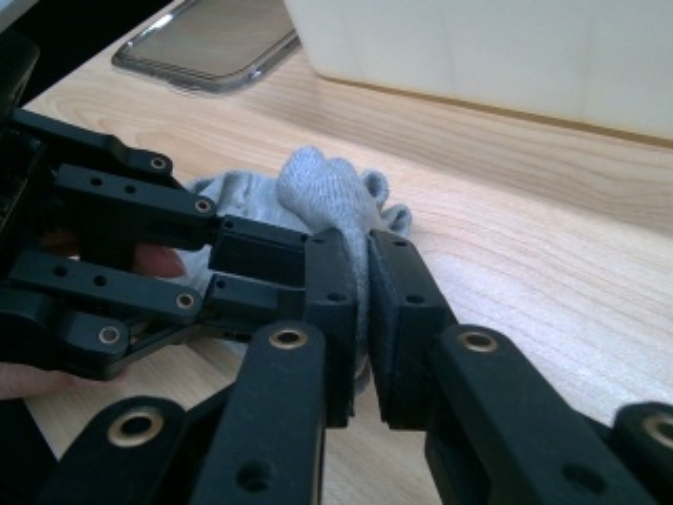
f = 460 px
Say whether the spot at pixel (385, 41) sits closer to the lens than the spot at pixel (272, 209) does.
No

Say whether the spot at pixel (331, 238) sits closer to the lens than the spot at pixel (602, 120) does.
Yes

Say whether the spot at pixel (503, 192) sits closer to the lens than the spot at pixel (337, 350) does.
No

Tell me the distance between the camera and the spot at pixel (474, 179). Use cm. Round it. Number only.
19

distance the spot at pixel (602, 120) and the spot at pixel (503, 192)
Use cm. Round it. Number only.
5

